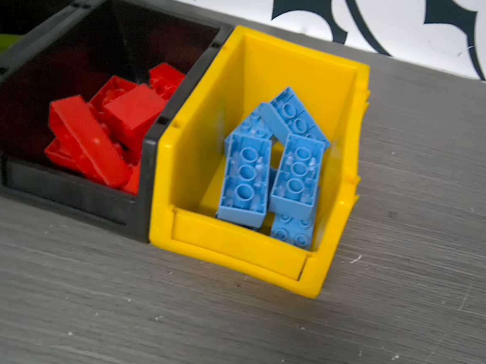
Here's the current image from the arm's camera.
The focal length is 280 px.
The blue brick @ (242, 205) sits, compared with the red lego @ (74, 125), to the right in the photo.
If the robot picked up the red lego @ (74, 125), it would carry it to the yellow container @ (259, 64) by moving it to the right in the frame.
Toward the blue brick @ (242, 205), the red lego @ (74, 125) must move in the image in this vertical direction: down.
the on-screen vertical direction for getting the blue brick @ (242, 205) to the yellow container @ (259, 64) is up
